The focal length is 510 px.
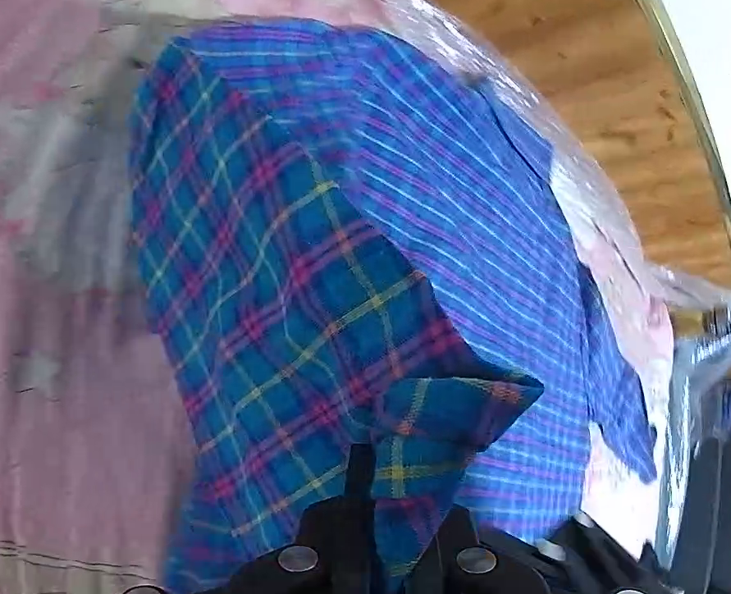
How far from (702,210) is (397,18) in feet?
2.01

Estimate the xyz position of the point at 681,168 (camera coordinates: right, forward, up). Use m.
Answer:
(0.453, 0.611, 0.193)

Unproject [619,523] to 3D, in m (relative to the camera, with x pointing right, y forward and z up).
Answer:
(0.419, 0.700, -0.371)

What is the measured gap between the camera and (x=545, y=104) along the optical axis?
552 mm

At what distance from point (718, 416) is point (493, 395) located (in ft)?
7.87

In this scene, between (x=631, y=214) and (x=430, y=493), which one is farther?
(x=631, y=214)

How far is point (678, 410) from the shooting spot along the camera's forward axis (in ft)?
3.22

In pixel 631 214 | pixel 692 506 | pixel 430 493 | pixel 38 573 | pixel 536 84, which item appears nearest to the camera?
pixel 430 493

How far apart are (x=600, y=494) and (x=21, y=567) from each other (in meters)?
0.72

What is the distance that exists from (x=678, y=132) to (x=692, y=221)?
26.4 centimetres

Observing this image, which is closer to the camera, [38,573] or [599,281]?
[38,573]

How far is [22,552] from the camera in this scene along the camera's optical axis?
6.74 inches

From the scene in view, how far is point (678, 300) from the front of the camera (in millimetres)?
938

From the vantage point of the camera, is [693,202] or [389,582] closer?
[389,582]

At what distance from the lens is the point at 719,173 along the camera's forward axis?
0.60 meters

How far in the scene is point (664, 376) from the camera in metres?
0.93

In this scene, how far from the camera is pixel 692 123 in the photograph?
52.0cm

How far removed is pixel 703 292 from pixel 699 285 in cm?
2.7

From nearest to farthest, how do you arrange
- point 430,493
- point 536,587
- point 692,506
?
1. point 536,587
2. point 430,493
3. point 692,506

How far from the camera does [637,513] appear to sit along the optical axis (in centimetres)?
76.9

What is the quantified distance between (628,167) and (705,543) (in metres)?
2.06

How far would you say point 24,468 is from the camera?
0.599 ft

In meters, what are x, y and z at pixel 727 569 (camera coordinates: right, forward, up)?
(1.701, 1.659, -1.265)
